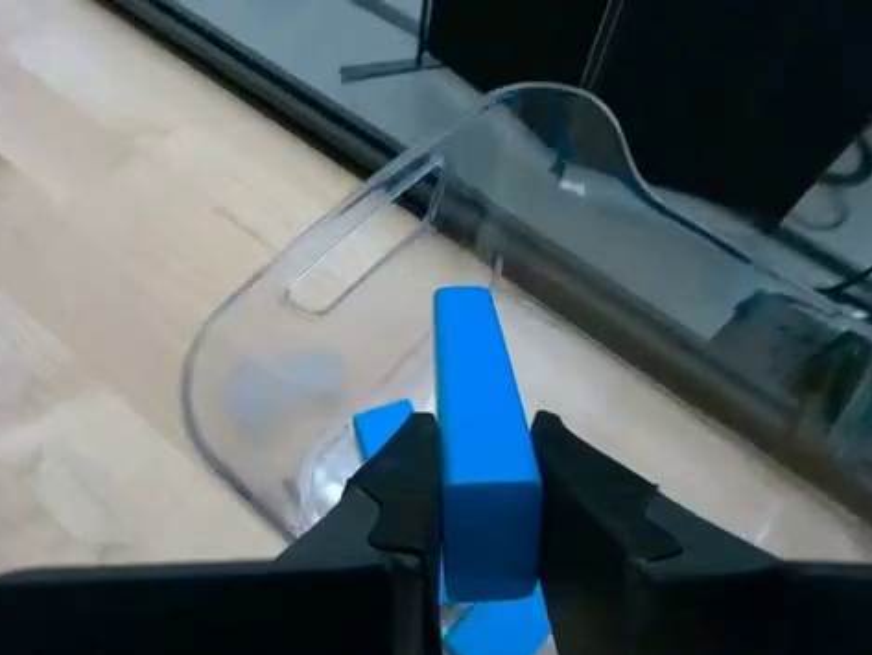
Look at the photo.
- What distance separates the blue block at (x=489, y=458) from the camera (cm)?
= 8.9
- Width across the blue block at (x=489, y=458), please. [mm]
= 14
